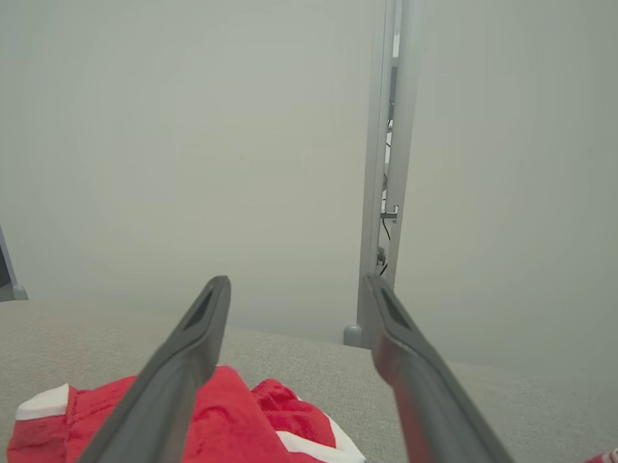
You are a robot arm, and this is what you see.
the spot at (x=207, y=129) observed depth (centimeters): 66.2
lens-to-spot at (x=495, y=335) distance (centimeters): 64.5
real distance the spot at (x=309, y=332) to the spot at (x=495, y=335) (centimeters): 37.8
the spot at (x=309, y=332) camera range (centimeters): 72.8
